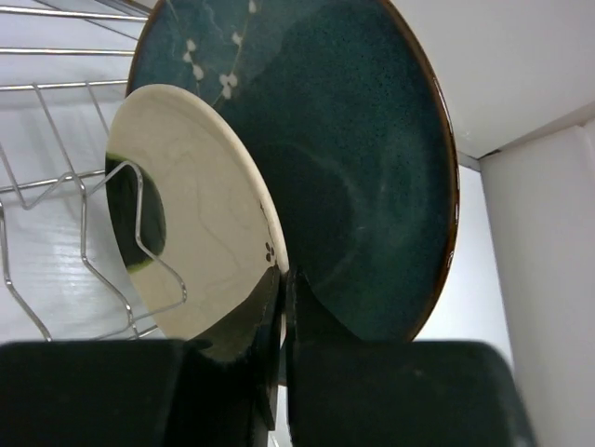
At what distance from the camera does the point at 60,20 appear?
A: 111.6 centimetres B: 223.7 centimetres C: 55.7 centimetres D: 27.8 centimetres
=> D
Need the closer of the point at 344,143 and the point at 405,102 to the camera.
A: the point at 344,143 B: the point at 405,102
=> B
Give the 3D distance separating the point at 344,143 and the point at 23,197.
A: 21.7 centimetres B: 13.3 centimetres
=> A
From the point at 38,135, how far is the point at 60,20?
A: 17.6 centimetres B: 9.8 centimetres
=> B
